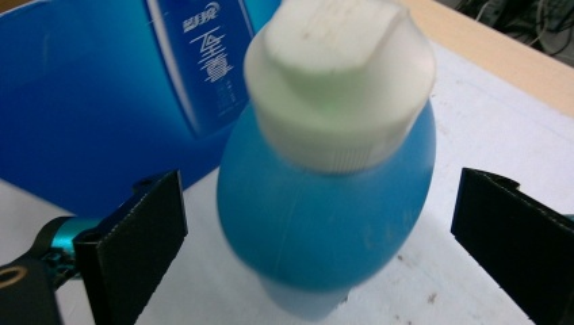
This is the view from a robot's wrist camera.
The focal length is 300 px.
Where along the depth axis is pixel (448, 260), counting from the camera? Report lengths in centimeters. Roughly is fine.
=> 21
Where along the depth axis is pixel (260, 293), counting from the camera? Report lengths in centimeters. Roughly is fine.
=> 21
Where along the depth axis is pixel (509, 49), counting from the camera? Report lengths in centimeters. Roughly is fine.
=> 31
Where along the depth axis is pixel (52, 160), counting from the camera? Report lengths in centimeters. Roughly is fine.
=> 15
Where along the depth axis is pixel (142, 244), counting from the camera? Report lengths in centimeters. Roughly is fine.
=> 7
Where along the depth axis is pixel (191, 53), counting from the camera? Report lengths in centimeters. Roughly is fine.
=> 16
